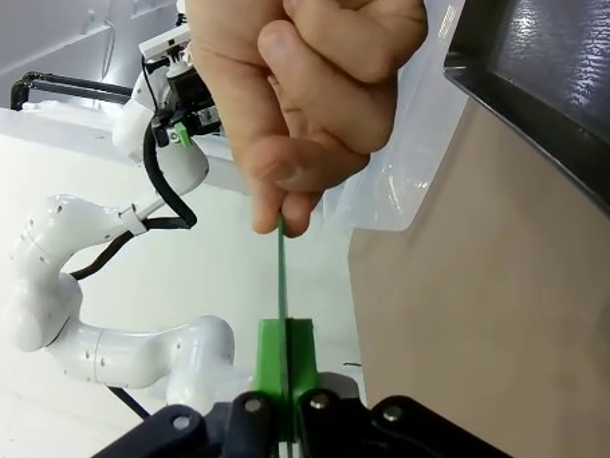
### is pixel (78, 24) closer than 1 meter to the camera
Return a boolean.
False

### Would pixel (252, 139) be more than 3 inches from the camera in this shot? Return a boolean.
True

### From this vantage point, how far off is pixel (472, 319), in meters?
About 0.398 meters

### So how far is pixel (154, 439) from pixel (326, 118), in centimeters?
About 12.7 centimeters

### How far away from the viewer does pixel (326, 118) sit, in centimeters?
About 17.8 centimeters

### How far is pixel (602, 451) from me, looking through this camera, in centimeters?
About 20.8 centimeters

